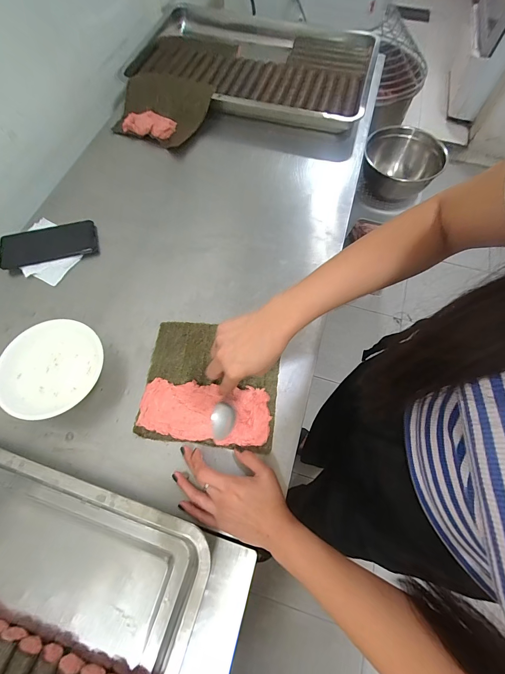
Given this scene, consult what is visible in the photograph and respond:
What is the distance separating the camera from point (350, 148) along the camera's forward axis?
0.666 m

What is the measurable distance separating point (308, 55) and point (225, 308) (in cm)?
76.7

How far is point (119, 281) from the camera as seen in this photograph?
1.719 ft

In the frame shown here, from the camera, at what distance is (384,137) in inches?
41.92

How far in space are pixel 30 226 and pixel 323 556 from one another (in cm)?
70.2

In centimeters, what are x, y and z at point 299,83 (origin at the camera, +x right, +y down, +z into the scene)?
(11.6, -62.8, 73.4)

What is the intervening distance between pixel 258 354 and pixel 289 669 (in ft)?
3.676

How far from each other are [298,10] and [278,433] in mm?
1248

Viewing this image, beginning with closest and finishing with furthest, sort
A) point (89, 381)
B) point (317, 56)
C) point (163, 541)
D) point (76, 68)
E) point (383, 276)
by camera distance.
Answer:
point (383, 276) < point (163, 541) < point (89, 381) < point (76, 68) < point (317, 56)

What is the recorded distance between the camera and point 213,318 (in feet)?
1.643

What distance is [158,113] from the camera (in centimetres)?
66.8

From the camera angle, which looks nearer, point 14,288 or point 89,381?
point 89,381

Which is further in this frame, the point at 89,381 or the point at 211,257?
the point at 211,257

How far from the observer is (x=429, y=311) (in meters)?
1.342

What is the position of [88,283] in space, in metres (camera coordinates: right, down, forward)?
(-0.290, -0.095, 0.525)

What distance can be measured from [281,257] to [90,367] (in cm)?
37.3

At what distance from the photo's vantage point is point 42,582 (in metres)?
0.355

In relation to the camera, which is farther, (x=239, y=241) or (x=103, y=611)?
(x=239, y=241)

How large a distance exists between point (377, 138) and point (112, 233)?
101.2 cm

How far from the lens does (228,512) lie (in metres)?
0.360

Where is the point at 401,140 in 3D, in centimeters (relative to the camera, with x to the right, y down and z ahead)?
(53.8, -70.8, 107.0)

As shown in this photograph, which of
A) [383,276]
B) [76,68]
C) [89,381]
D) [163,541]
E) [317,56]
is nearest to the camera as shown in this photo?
[383,276]

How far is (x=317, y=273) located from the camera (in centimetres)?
33.8
